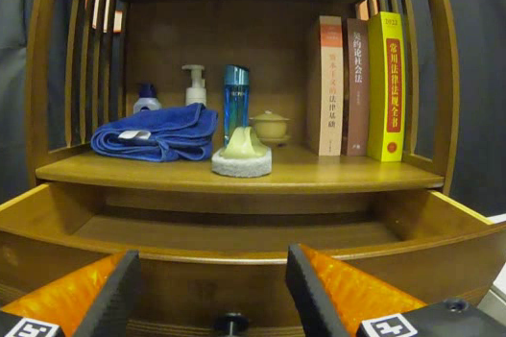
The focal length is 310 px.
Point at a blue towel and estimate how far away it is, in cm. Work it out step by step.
Location: (179, 126)
Edges: (92, 136), (214, 130)
Span in pixels = √((214 − 92)² + (136 − 130)²) = 122 px
True span ≈ 19.4 cm
Depth = focal length × true span / span in pixels = 310 × 19.4 / 122 = 49.3 cm
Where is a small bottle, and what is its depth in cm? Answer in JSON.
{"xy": [234, 73], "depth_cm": 62.7}
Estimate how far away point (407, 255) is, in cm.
18.5
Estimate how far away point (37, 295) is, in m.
0.09
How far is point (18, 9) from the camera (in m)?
0.95
